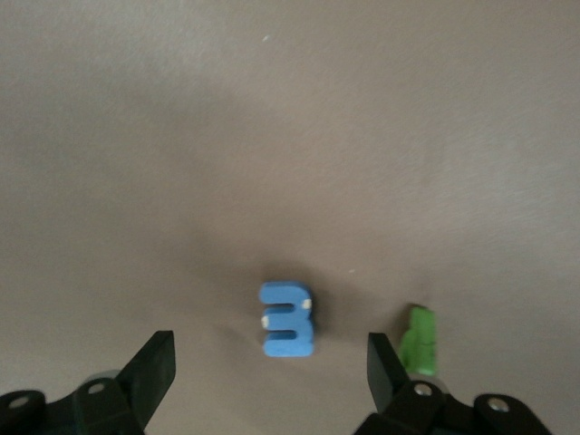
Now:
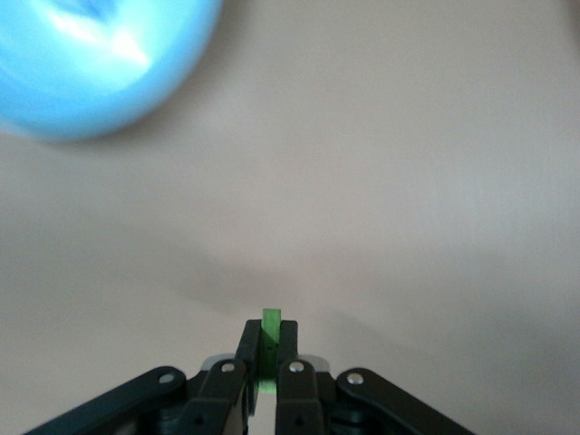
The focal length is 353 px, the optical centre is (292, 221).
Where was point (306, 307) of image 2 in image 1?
[391, 107]
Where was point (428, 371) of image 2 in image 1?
[557, 214]
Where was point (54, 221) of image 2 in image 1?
out of view
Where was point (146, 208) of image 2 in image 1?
out of view
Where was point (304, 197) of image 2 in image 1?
out of view
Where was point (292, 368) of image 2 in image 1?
on the gripper
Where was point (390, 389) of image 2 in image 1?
on the gripper
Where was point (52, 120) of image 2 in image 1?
out of view
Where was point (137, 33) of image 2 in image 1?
out of view
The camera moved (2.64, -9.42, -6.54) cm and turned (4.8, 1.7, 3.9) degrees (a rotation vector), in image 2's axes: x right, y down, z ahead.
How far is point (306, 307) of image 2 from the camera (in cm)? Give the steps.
Same point in image 1: (391, 107)
Lens distortion: small
Corrected for the turn = (391, 107) rotated by (-4.8, -1.7, -3.9) degrees = (371, 134)
Shift in y = 134 - 307 = -173 px
Pixels from centre = 134 - 221 = -87 px
Depth = (focal length * move down - pixels from centre * move ahead) / shift = (353 * (-9.42) - (-87) * (-6.54)) / (-173) = (-3325.26 - 568.98) / (-173) = -3894.24 / (-173) = 22.5 cm
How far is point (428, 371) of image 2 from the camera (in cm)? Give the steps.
Same point in image 1: (557, 214)
Lens distortion: small
Corrected for the turn = (557, 214) rotated by (-4.8, -1.7, -3.9) degrees = (541, 226)
Shift in y = 226 - 371 = -145 px
Pixels from centre = 226 - 221 = 5 px
Depth = (focal length * move down - pixels from centre * move ahead) / shift = (353 * (-9.42) - 5 * (-6.54)) / (-145) = (-3325.26 - (-32.7)) / (-145) = -3292.56 / (-145) = 22.7 cm
